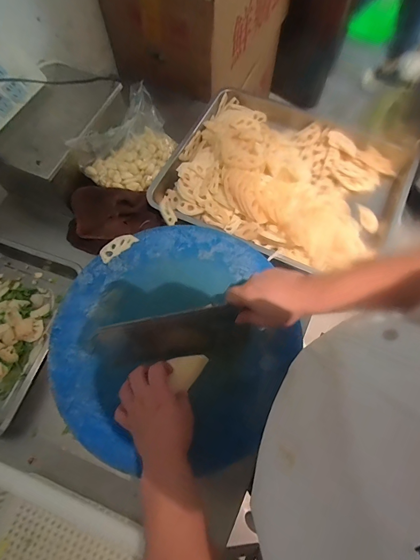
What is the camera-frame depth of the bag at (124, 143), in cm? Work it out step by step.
Edge pixels: (85, 176), (159, 113)
Physical size parallel to the image plane ≈ 20.4 cm
Apparent size = √((159 − 85)² + (176 − 113)²) = 97 px
Focal length ≈ 320 px
Distance from the camera = focal length × physical size / apparent size = 320 × 20.4 / 97 = 67.3 cm
